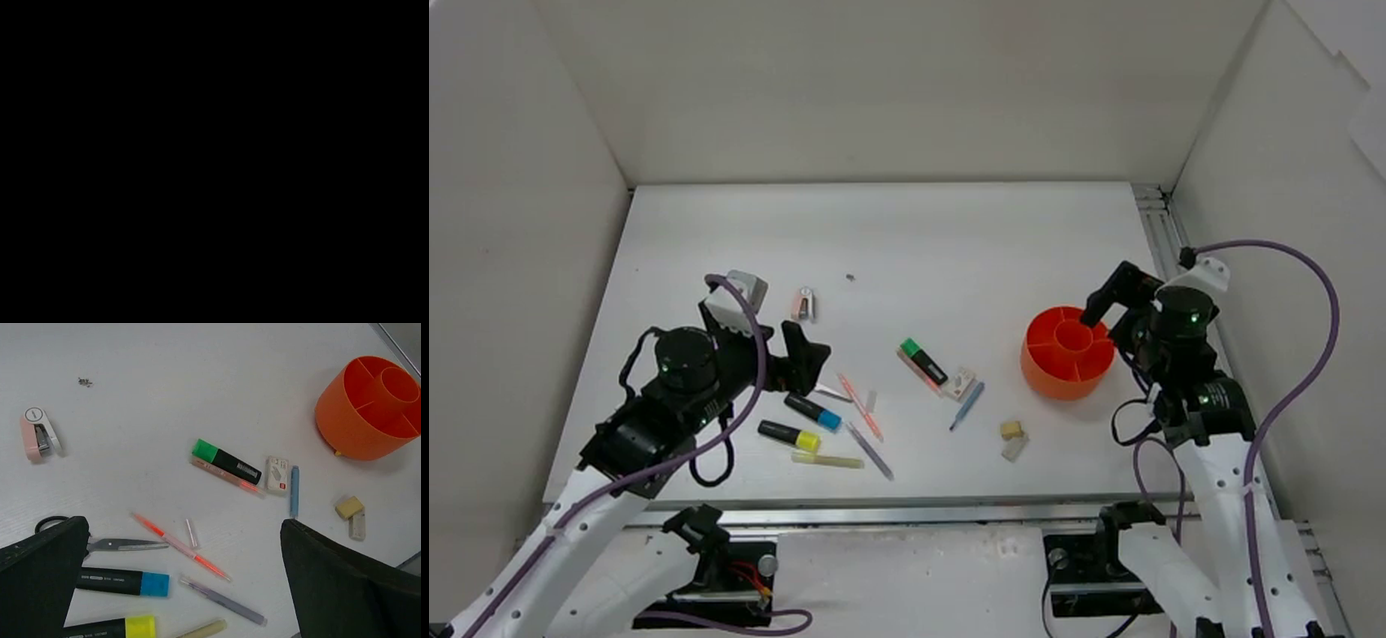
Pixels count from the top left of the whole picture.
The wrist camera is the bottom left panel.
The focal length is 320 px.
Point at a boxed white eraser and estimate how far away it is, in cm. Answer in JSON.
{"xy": [276, 473], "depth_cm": 46.1}
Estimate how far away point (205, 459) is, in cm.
45.0
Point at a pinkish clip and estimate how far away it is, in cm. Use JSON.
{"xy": [39, 434], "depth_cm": 39.9}
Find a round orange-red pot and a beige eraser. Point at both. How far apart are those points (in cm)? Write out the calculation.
Round orange-red pot: pixel (336, 426), depth ≈ 47.5 cm
Beige eraser: pixel (350, 508), depth ≈ 46.5 cm
Difference across the image ≈ 12.4 cm
Depth difference = 47.5 - 46.5 = 1.0 cm
Straight-line distance = √(difference across the image² + depth difference²) = √(12.4² + 1.0²) = 12.4 cm
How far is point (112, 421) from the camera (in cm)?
45.1
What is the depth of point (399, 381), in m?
0.466
